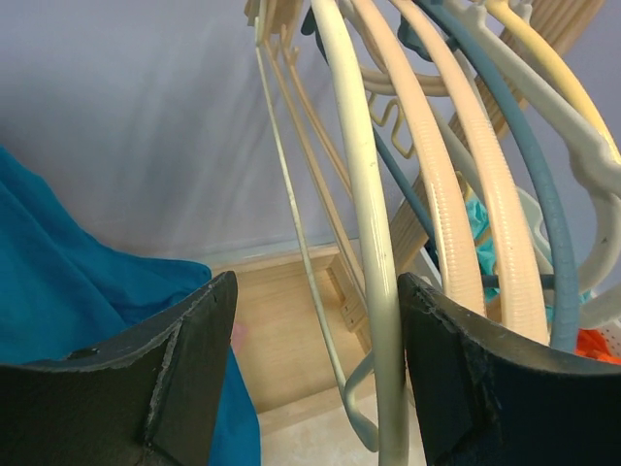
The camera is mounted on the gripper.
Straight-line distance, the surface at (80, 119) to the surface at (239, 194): 24.2 centimetres.
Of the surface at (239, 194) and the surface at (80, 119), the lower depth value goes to the surface at (80, 119).
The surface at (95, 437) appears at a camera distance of 6.0 centimetres.
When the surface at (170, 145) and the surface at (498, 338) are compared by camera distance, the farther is the surface at (170, 145).
